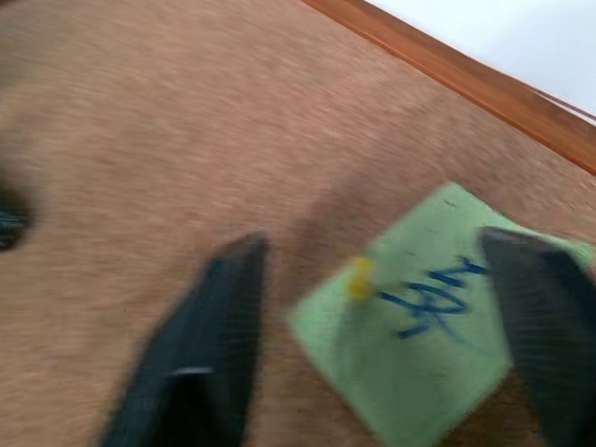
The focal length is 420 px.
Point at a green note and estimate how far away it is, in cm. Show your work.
Location: (445, 339)
Endpoints: (388, 228), (509, 371)
Size in the image = sqrt((509 - 388)**2 + (371 - 228)**2) = 187 px
Real size ~ 5.0 cm
Depth = focal length * real size / size in the image = 420 * 5.0 / 187 = 11.2 cm
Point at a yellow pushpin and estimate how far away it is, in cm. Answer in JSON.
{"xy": [361, 276], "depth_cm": 12.0}
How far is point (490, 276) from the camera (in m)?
0.101
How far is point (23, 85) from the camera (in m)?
0.178
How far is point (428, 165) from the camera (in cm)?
14.1
